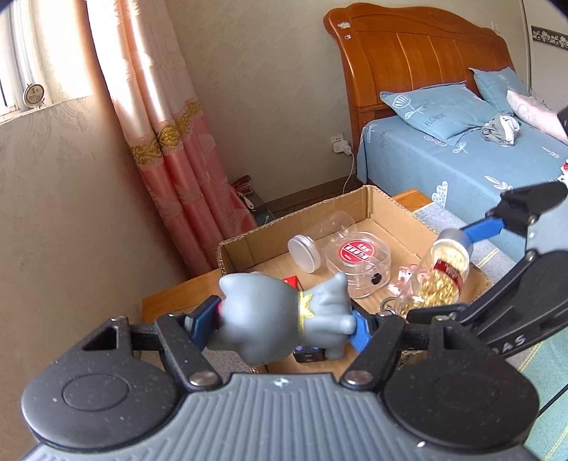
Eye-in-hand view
Q1. I want the depth gap: how far behind point column 250, row 236 is point column 263, row 54 (cm)? Use a full sentence.
A1. How much farther point column 263, row 54 is than point column 250, row 236 from the camera: 64.4 cm.

Q2. I need to know which of point column 468, row 145 and point column 399, row 112 is farther from the camera. Use a full sentence.
A2. Between point column 468, row 145 and point column 399, row 112, the object deeper in the scene is point column 399, row 112.

Q3. Does the camera see point column 110, row 112 at a greater distance than point column 467, row 48? Return a boolean.
A3. False

Q4. How far away does point column 293, row 64 sit from the point where this was shot (cm)? Use a full sentence.
A4. The distance from the camera to point column 293, row 64 comes out to 107.3 cm.

Q5. Calculate the distance from point column 293, row 64 to point column 110, row 112. Answer in cm. Use a full sentence.
A5. The distance of point column 293, row 64 from point column 110, row 112 is about 92.2 cm.

